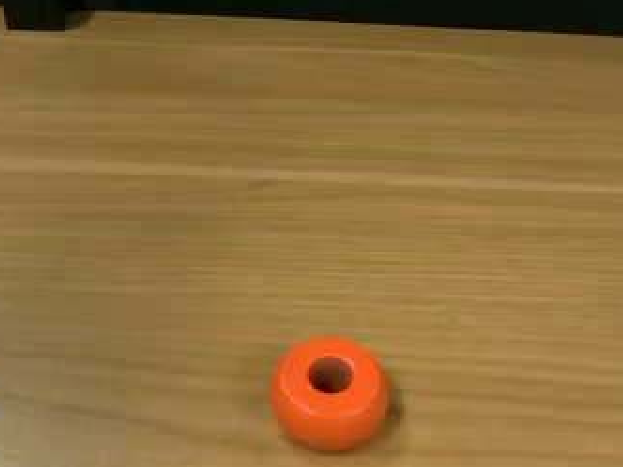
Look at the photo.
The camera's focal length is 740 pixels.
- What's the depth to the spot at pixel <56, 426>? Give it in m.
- Around 0.28 metres.
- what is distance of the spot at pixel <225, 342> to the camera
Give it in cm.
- Around 32 centimetres.
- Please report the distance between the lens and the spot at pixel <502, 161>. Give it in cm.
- The camera is 44 centimetres from the spot at pixel <502, 161>.
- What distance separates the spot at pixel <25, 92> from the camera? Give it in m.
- Roughly 0.48 metres from the viewpoint.
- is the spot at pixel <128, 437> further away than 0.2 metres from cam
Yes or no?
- yes
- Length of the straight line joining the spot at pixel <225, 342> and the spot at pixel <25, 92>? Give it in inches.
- Close to 10 inches.
